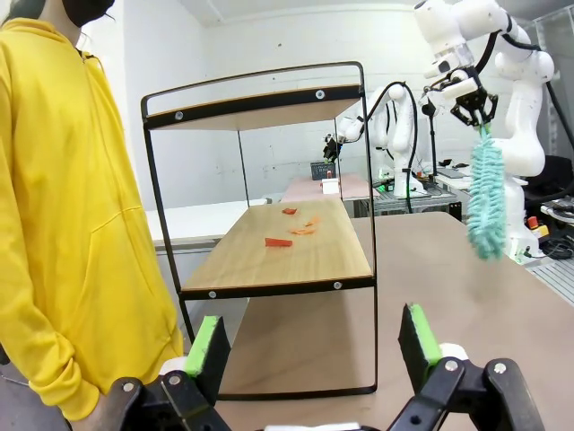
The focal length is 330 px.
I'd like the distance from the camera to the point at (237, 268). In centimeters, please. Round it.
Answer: 37 centimeters
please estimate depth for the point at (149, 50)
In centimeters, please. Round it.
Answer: 197 centimeters
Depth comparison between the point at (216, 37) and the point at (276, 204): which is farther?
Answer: the point at (216, 37)
